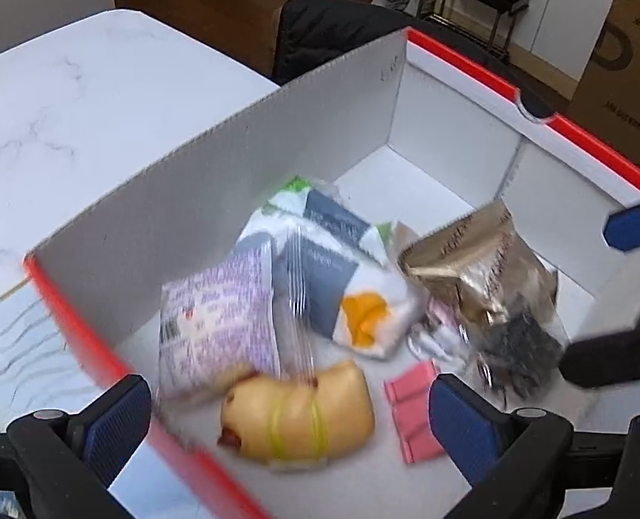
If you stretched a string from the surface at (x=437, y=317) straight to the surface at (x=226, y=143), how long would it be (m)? 0.151 metres
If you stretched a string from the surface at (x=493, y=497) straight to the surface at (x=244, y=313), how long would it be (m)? 0.194 metres
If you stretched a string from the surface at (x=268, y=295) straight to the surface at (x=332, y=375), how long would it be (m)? 0.049 metres
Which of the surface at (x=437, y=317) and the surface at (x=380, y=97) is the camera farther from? the surface at (x=380, y=97)
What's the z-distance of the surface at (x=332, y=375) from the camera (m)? 0.260 metres
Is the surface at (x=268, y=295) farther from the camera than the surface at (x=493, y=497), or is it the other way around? the surface at (x=268, y=295)
